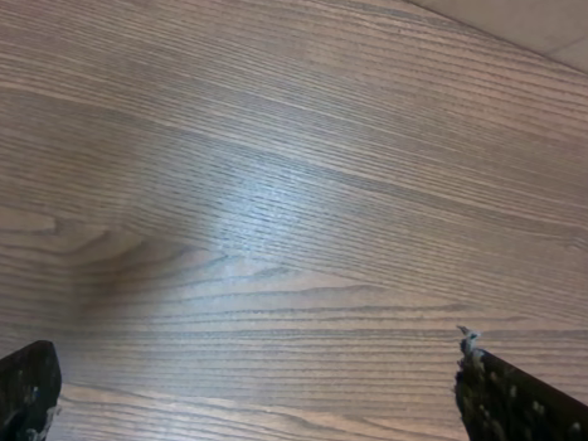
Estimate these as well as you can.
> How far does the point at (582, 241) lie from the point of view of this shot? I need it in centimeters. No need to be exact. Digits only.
45
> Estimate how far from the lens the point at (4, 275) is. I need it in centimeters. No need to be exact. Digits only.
29
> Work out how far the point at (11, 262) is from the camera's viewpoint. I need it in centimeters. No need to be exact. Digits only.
29
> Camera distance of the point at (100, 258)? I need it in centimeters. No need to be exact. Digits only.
31
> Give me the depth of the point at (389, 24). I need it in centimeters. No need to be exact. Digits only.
38
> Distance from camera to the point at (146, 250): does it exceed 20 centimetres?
Yep.
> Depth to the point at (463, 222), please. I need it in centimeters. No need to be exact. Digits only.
41
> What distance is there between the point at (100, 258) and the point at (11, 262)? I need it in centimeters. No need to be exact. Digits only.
6
